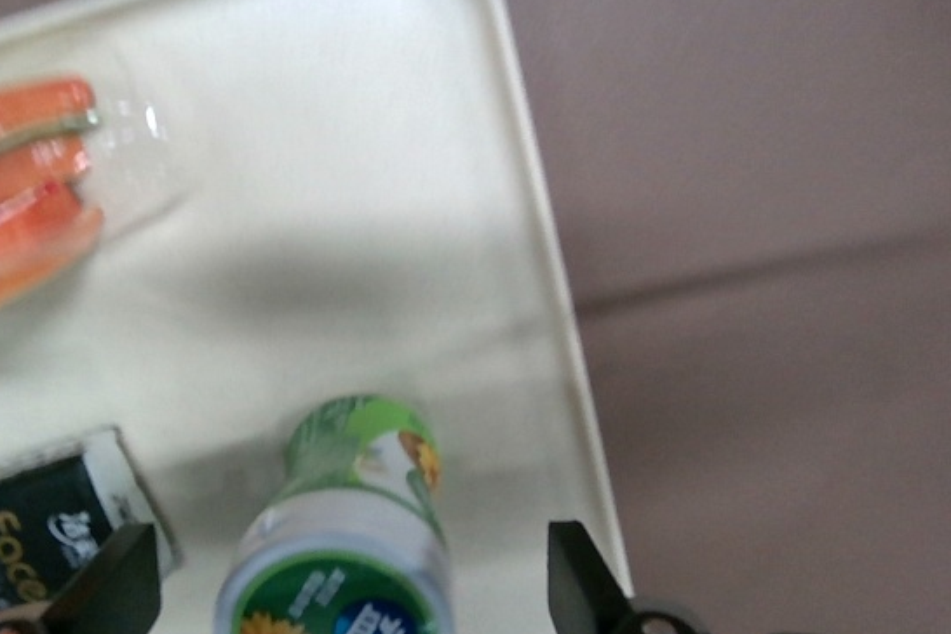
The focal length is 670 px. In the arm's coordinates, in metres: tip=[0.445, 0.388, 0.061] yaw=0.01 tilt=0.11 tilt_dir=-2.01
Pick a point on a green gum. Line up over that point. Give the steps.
Green gum: pixel (340, 612)
Going straight down, the gripper lands at: (359, 529)
Offset right in the picture ≈ -0.002 m
Offset up in the picture ≈ -0.011 m
Picture right, in the arm's axes = (cos(yaw), sin(yaw)) = (cos(0.01), sin(0.01)) = (1.000, 0.010)
Picture up, in the arm's axes = (-sin(yaw), cos(yaw)) = (-0.010, 1.000)
Move = offset right × picture right + offset up × picture up = -0.002 × (1.000, 0.010) + (-0.011) × (-0.010, 1.000) = (-0.002, -0.011) m
New position = tip + move = (0.445, 0.388) + (-0.002, -0.011) = (0.443, 0.377) m
Length of the move = √((-0.002)² + (-0.011)²) = 0.011 m
Lined up to begin with (within 0.02 m)? 0.011 < 0.02, so yes
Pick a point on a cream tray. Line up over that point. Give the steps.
Cream tray: pixel (357, 140)
Going straight down, the gripper lands at: (359, 529)
Offset right in the picture ≈ -0.005 m
Offset up in the picture ≈ 0.088 m
Picture right, in the arm's axes = (cos(yaw), sin(yaw)) = (cos(0.01), sin(0.01)) = (1.000, 0.010)
Picture up, in the arm's axes = (-sin(yaw), cos(yaw)) = (-0.010, 1.000)
Move = offset right × picture right + offset up × picture up = -0.005 × (1.000, 0.010) + 0.088 × (-0.010, 1.000) = (-0.006, 0.088) m
New position = tip + move = (0.445, 0.388) + (-0.006, 0.088) = (0.439, 0.476) m
Length of the move = √((-0.006)² + 0.088²) = 0.088 m
Lined up to begin with (within 0.02 m)? 0.088 ≥ 0.02, so no
